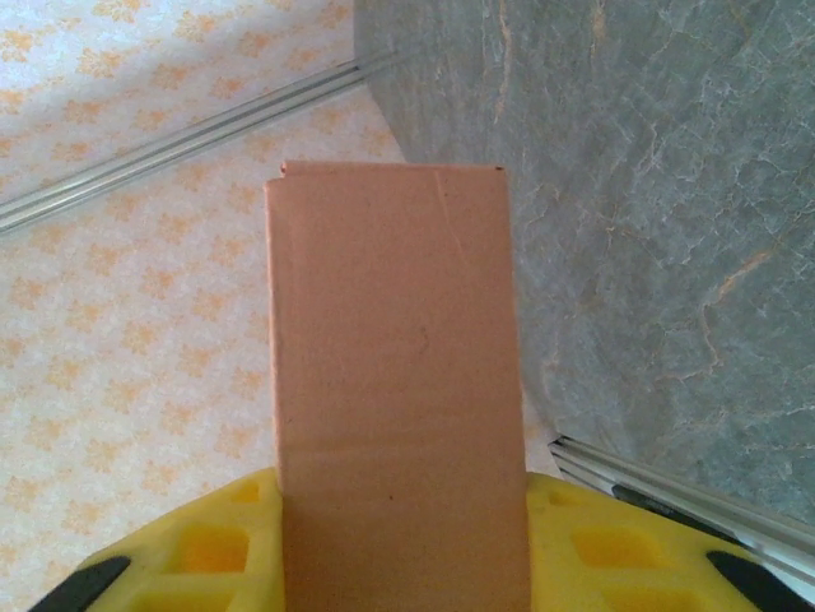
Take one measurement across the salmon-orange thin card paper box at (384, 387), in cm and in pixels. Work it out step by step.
True size ≈ 4.1 cm
Edge pixels: (275, 393), (519, 381)
Size in pixels = √((519 - 275)² + (393 - 381)²) = 244 px
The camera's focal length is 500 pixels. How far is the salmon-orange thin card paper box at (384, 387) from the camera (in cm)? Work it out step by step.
Distance = focal length · true size / size in pixels = 500 · 4.1 / 244 = 8.4 cm
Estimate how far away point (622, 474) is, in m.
0.598
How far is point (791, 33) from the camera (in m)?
0.207
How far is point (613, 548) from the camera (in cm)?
7.3
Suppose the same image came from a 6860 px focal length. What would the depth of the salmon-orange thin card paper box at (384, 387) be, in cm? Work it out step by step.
Distance = focal length · true size / size in pixels = 6860 · 4.1 / 244 = 115.3 cm
